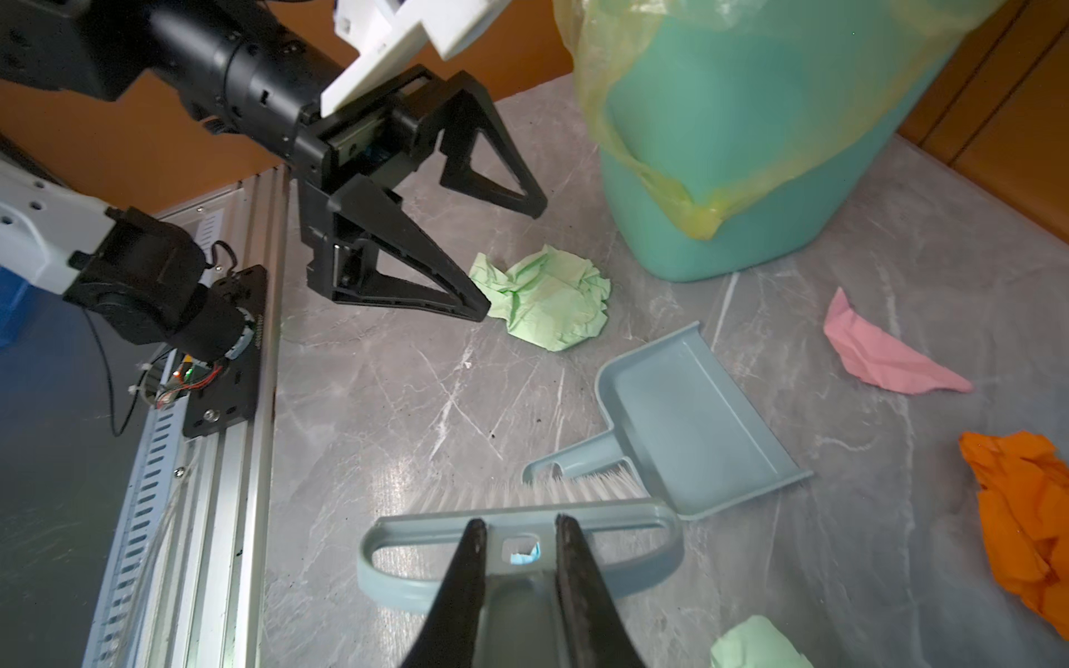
Toward the pale green wad in the image: is the dustpan moved up or down? Answer: up
is the pale green wad more than 71 mm across Answer: Yes.
